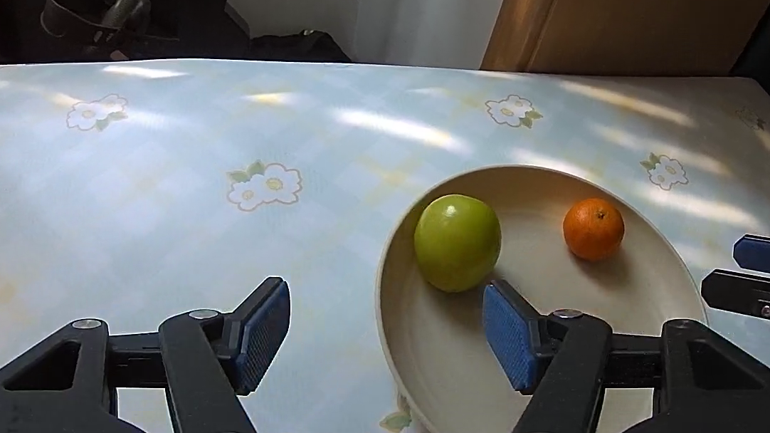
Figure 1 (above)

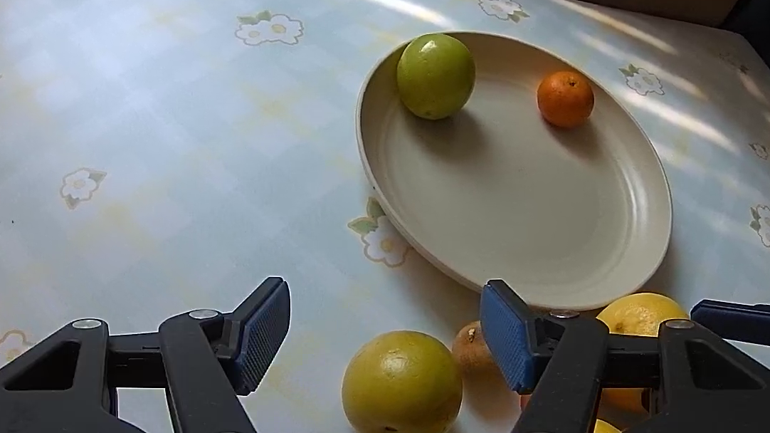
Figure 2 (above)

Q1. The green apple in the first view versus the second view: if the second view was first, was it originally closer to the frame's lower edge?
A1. no

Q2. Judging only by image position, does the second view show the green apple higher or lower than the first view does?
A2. higher

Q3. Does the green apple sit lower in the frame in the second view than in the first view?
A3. no

